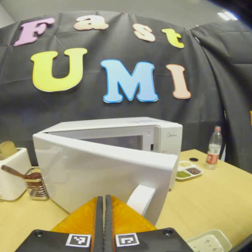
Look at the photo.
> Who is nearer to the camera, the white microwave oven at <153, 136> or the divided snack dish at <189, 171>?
the white microwave oven
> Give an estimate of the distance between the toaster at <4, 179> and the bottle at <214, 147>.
about 87.7 cm
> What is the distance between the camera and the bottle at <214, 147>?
about 55.0 cm
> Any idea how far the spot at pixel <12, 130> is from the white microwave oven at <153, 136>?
about 74.1 cm
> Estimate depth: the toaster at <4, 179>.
about 27.1 cm
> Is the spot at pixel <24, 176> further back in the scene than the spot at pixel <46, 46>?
no
